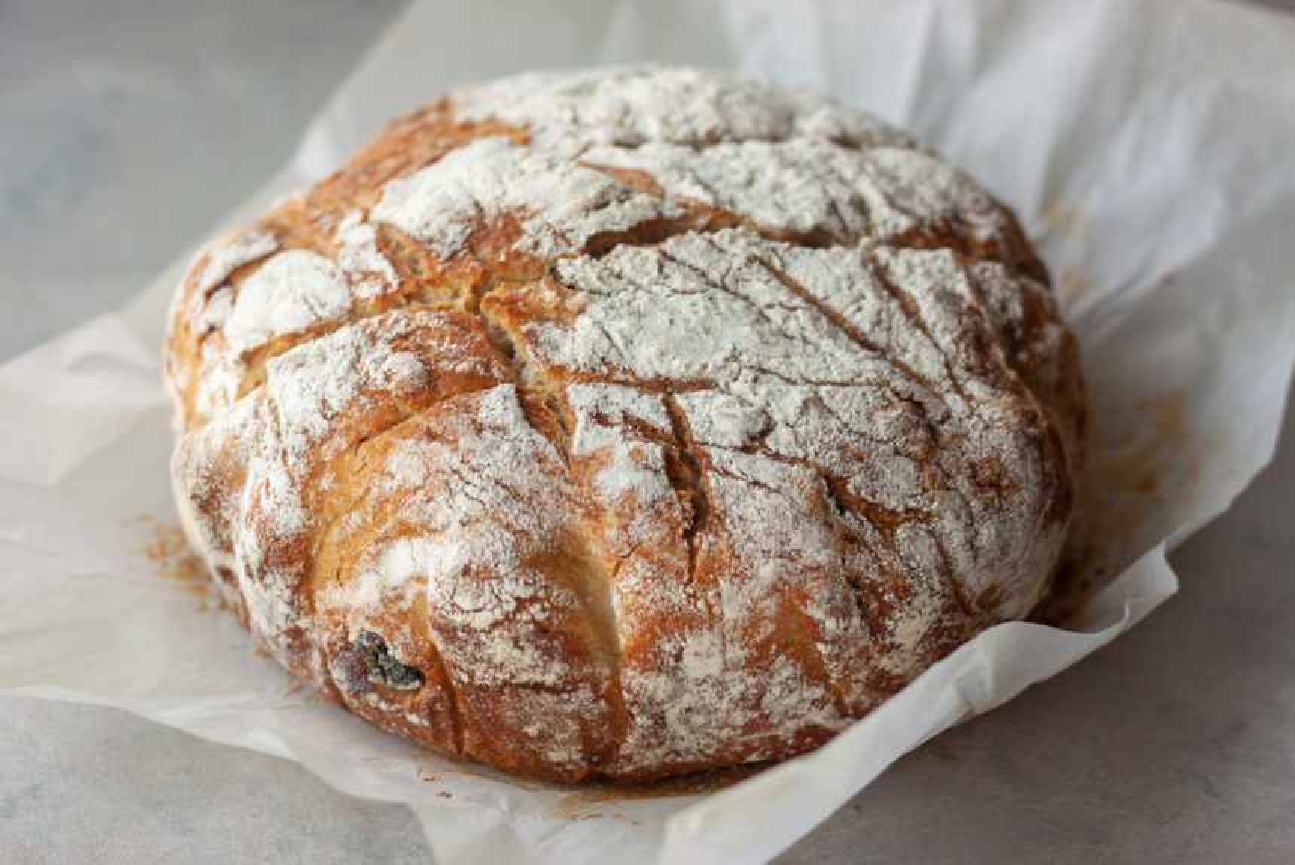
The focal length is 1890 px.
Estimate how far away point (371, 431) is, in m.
0.458
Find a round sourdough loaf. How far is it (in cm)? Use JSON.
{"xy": [627, 422], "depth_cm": 45.0}
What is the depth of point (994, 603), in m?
0.479
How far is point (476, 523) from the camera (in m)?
0.442
